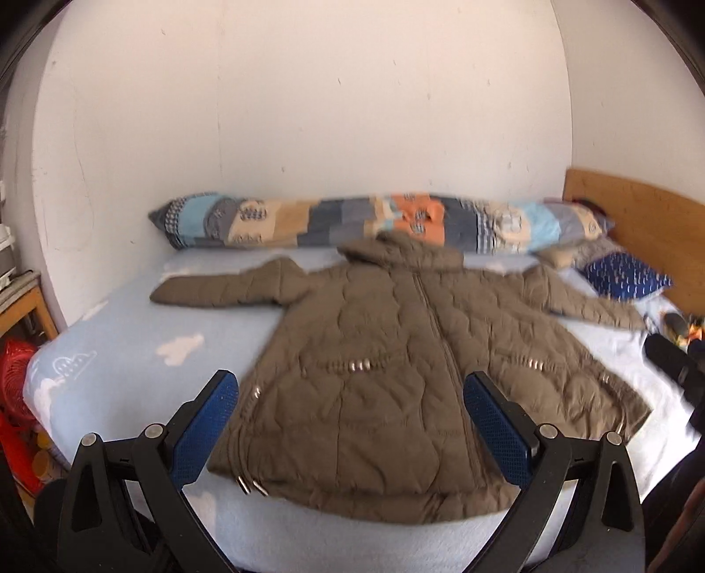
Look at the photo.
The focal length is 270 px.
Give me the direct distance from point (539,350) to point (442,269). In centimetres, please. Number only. 30.5
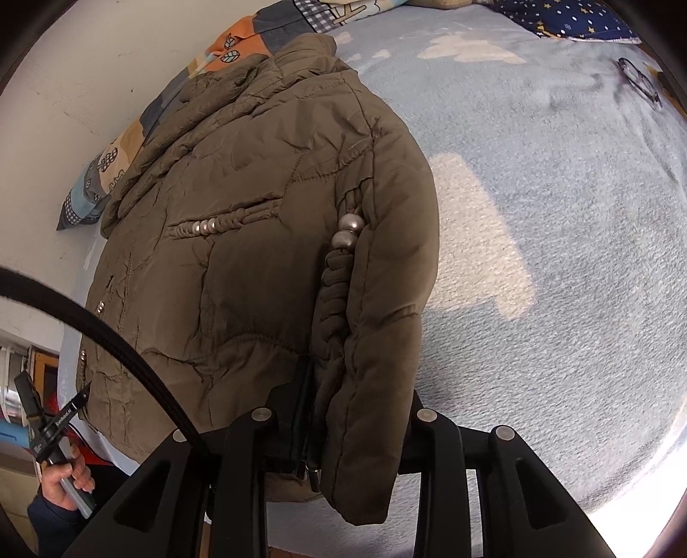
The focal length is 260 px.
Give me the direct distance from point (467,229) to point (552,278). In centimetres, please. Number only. 5.0
